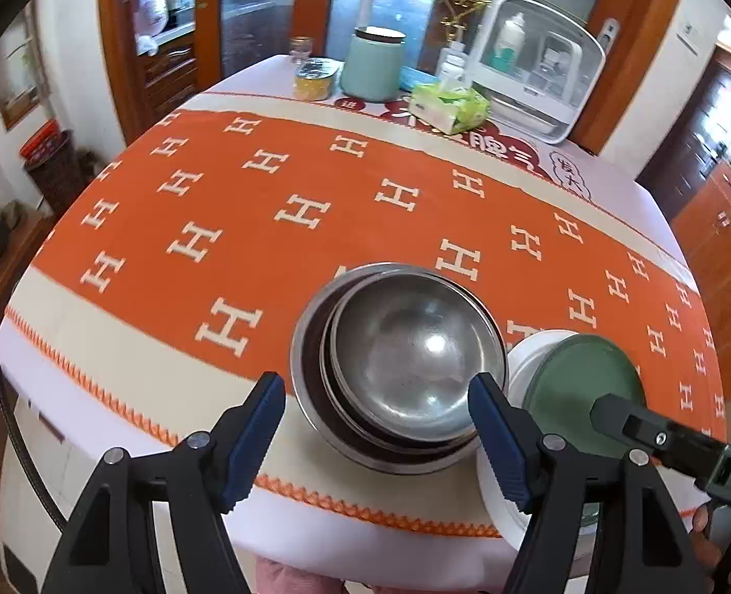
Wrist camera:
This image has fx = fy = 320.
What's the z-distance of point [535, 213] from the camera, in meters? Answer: 0.415 meters
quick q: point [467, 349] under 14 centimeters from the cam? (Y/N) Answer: N
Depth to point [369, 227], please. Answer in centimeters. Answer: 34.0 centimeters
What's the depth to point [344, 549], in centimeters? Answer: 17.7 centimeters
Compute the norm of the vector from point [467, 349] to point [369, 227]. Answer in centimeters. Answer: 18.4 centimeters
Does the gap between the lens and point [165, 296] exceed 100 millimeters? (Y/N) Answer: Y
